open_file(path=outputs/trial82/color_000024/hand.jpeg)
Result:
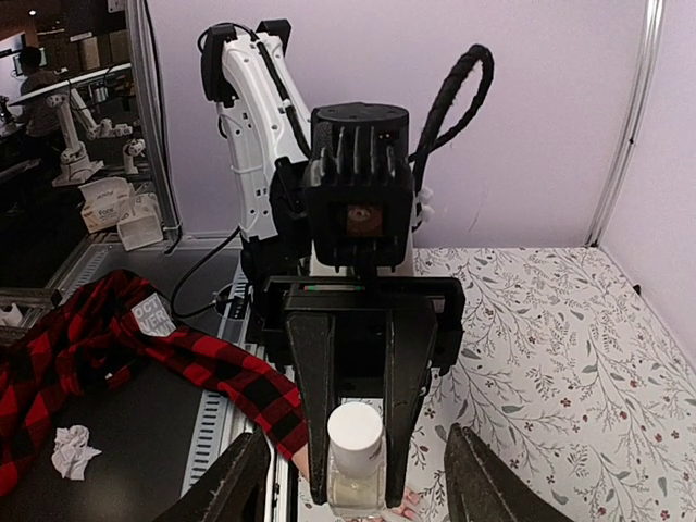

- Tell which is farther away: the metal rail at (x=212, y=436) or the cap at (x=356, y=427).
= metal rail
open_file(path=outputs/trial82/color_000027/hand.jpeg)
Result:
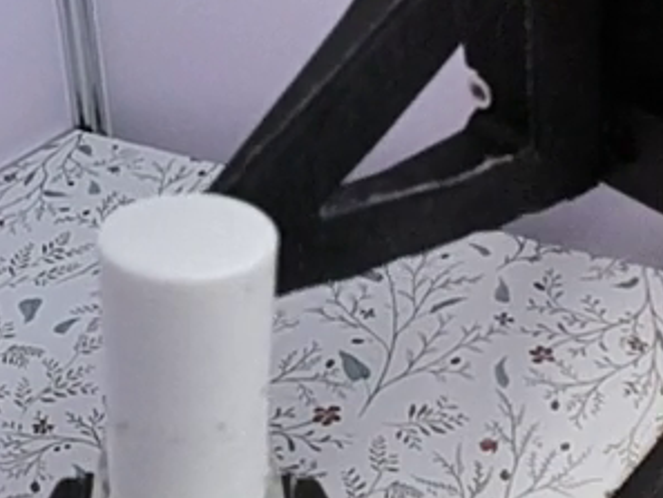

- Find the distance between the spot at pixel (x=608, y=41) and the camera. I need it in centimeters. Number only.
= 12.6
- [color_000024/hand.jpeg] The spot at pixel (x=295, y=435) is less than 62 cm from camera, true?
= yes
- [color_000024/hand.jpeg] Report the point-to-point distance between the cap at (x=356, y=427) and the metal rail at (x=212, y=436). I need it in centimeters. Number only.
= 40.3
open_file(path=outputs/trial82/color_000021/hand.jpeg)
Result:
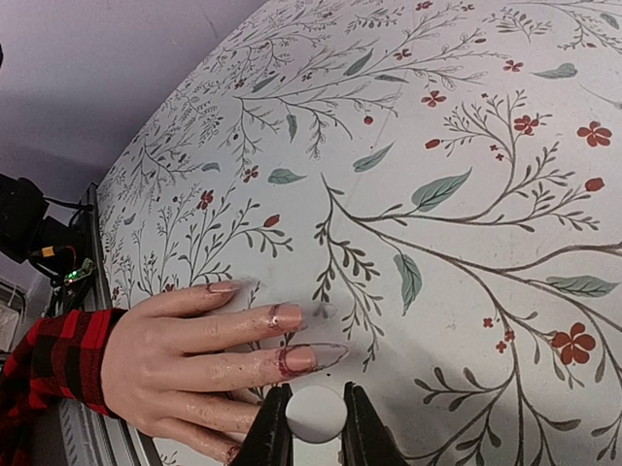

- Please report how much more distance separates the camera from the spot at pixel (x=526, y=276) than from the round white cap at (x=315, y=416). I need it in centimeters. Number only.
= 3.1
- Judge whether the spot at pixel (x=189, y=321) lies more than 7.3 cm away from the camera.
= yes
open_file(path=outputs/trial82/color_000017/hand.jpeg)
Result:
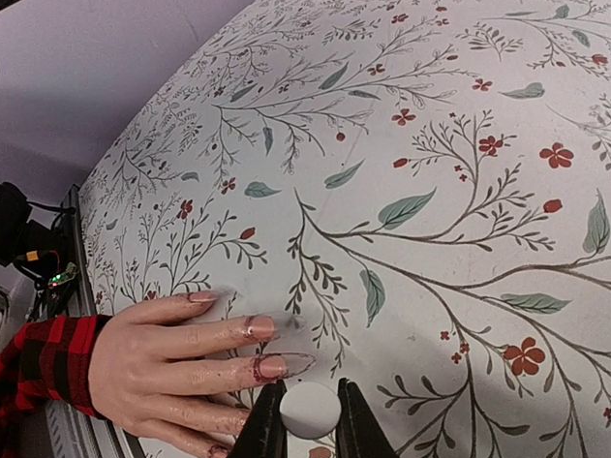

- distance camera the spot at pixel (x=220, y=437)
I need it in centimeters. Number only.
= 14.0
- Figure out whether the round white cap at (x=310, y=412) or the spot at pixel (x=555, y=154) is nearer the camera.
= round white cap at (x=310, y=412)
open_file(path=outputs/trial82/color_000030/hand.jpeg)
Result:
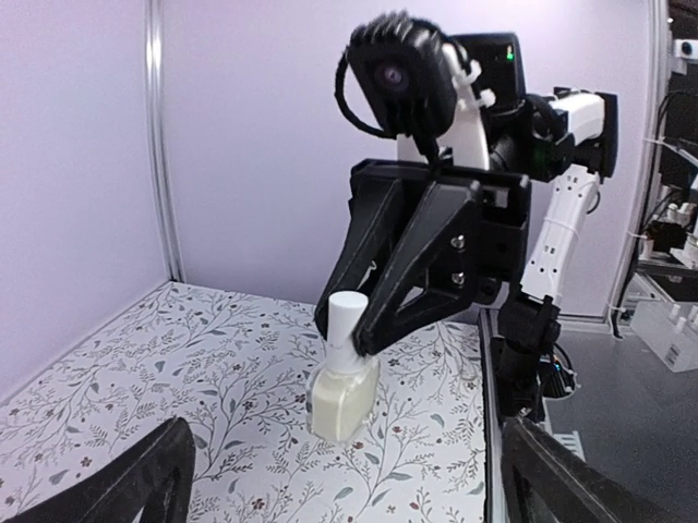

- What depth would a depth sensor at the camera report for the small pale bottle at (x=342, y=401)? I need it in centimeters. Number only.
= 14.1
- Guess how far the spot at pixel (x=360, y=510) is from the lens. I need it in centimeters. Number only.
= 33.1
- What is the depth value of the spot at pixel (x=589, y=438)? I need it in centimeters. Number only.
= 38.7
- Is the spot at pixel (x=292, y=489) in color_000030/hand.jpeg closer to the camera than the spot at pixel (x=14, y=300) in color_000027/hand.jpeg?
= yes
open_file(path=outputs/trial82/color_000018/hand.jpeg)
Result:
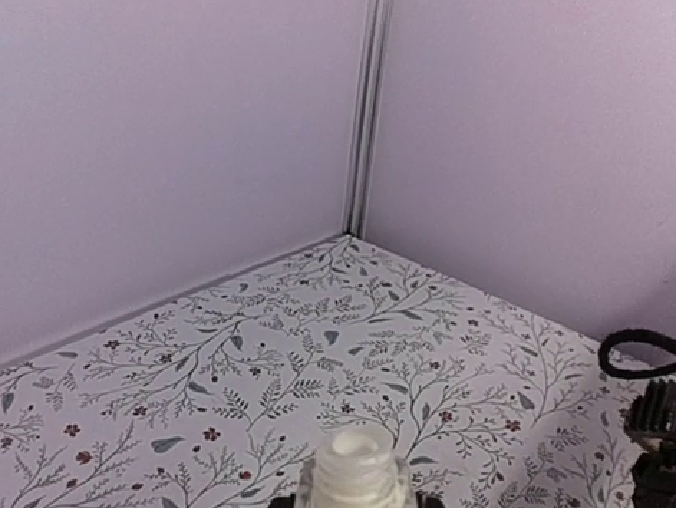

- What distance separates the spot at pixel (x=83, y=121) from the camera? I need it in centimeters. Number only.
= 49.1
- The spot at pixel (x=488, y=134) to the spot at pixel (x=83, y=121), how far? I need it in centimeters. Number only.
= 59.0
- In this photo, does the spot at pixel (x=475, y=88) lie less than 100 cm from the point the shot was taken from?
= yes
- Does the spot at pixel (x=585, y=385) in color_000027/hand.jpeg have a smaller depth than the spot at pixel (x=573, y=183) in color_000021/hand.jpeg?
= no
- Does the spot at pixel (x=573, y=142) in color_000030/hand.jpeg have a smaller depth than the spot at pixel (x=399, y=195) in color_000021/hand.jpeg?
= no
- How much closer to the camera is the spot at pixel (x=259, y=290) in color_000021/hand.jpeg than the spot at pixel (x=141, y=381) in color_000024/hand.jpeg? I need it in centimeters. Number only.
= 29.3
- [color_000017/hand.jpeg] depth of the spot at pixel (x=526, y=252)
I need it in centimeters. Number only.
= 11.6
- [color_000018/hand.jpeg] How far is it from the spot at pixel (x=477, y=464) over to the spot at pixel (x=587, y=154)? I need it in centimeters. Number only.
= 47.7
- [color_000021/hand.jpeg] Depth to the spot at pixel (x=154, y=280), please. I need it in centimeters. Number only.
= 23.7
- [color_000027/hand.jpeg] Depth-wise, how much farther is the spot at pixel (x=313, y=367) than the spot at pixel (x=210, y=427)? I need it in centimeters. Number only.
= 45.7
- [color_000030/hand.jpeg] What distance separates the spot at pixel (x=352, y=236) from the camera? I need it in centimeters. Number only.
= 16.7
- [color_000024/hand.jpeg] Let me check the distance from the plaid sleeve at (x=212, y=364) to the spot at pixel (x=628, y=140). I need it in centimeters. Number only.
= 94.6
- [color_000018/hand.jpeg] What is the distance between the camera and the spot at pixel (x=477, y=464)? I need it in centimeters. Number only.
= 43.1
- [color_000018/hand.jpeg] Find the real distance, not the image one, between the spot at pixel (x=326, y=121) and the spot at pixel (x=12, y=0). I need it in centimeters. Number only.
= 54.0
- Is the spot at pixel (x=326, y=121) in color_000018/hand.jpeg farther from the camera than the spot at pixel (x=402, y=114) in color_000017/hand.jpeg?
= yes
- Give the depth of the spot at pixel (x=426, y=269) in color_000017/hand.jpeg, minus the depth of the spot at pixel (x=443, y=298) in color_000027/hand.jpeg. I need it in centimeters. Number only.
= -45.0
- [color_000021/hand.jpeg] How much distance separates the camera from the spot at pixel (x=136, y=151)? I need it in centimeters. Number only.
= 43.6
